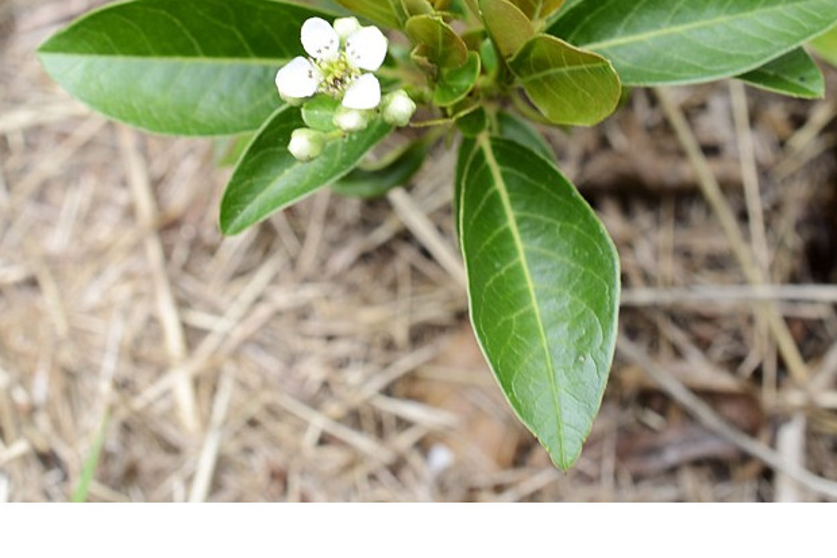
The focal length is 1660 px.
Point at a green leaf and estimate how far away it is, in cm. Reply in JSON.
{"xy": [537, 289], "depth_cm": 27.5}
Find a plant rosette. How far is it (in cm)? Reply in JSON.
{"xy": [443, 6], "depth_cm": 28.2}
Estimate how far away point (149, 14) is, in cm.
28.1
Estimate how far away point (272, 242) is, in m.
0.367
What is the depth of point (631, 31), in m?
0.286
